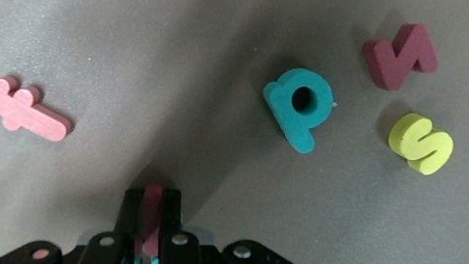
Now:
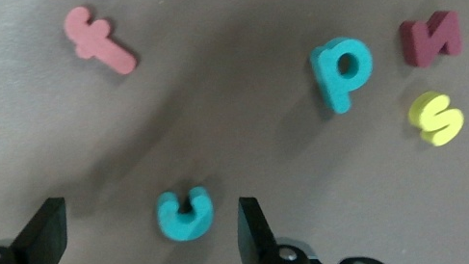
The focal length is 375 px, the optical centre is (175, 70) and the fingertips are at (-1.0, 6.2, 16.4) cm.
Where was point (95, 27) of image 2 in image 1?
[19, 97]
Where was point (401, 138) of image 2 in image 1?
[384, 169]
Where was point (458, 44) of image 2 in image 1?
[433, 60]
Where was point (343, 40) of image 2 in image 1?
[295, 74]
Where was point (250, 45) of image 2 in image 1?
[193, 90]
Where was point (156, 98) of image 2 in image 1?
[96, 162]
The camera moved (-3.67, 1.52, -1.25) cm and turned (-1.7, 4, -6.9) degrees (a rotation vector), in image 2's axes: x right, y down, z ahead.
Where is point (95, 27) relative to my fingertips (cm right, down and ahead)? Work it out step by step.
Match in image 1: (19, 97)
Lens distortion: small
Without the rotation = (19, 97) rotated by (1.7, -4, 6.9) degrees = (-14, 65)
Parallax in x = -14 - 95 = -109 px
Pixels from centre = -14 - 175 = -189 px
Depth = (focal length · move right - pixels from centre · move ahead) / parallax = (375 · (-3.67) - (-189) · (-1.25)) / (-109) = (-1376.25 - 236.25) / (-109) = -1612.5 / (-109) = 14.8 cm
Right of the camera = (x - centre x) · depth / focal length = (95 - 175) · 14.8 / 375 = -3.2 cm
Down from the camera = (y - centre y) · depth / focal length = (27 - 70) · 14.8 / 375 = -1.7 cm
From the fingertips = (right, down, depth) - fingertips = (-3.2, -1.7, 14.8) - (-1.0, 6.2, 16.4) = (-2.2, -7.9, -1.6) cm
Between the fingers? no
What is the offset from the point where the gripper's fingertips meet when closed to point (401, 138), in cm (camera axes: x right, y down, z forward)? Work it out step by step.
Match in image 1: (384, 169)
Lens distortion: small
Without the rotation = (384, 169) rotated by (1.7, -4, 6.9) degrees = (337, 176)
Parallax in x = 337 - 401 = -64 px
Pixels from centre = 337 - 175 = 162 px
Depth = (focal length · move right - pixels from centre · move ahead) / parallax = (375 · (-3.67) - 162 · (-1.25)) / (-64) = (-1376.25 - (-202.5)) / (-64) = -1173.75 / (-64) = 18.3 cm
Right of the camera = (x - centre x) · depth / focal length = (401 - 175) · 18.3 / 375 = 11.0 cm
Down from the camera = (y - centre y) · depth / focal length = (138 - 70) · 18.3 / 375 = 3.3 cm
From the fingertips = (right, down, depth) - fingertips = (11.0, 3.3, 18.3) - (-1.0, 6.2, 16.4) = (12.0, -2.9, 1.9) cm
Between the fingers? no
